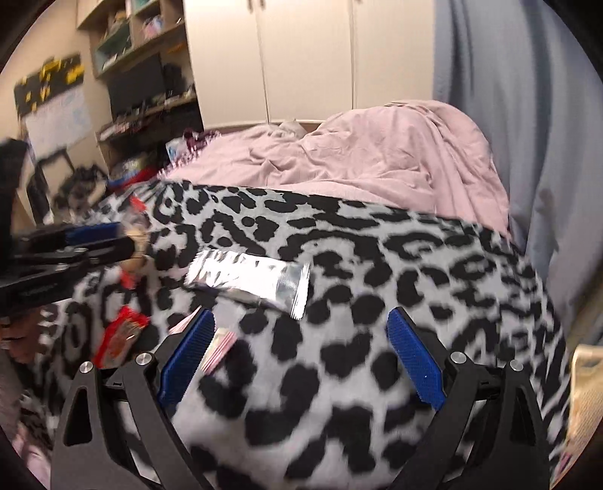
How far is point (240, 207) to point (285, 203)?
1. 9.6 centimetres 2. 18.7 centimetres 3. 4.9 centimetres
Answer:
3.
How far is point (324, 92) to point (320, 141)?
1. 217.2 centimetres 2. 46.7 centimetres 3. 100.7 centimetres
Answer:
2.
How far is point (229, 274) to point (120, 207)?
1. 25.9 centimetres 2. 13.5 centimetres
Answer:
1.
